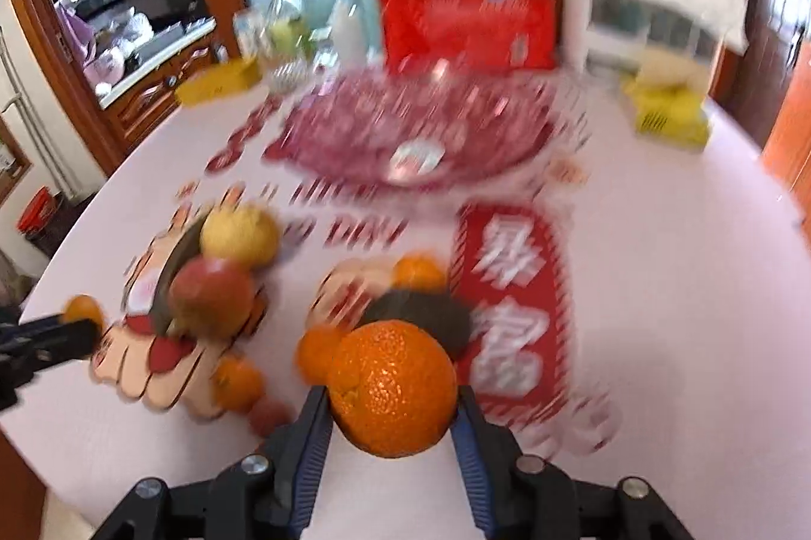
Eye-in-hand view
Q1. Would the bright orange seen at (393, 387) need a longer hook than the red paper strip to pull it in to the camera?
A1. no

Q2. If a torch held at the camera lights two identical objects, which ends up lit more strongly, the bright orange seen at (393, 387) or the red paper strip?
A2. the bright orange

